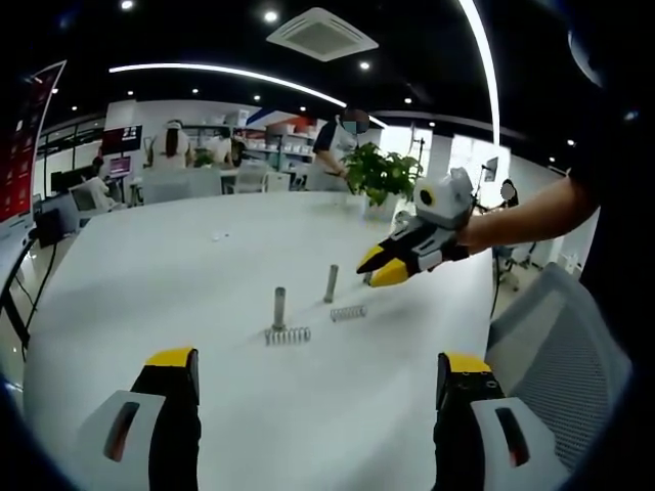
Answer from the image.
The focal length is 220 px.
the surface at (422, 401) or the surface at (475, 146) nearer camera - The surface at (422, 401)
the surface at (485, 342) ↔ the surface at (509, 265) distance - 12.5 feet
camera range to the surface at (509, 265) - 8.8 feet
depth at the surface at (459, 283) - 1.4 feet
more remote of the surface at (485, 342) and the surface at (302, 151) - The surface at (302, 151)
the surface at (279, 147) camera range - 12.7 feet
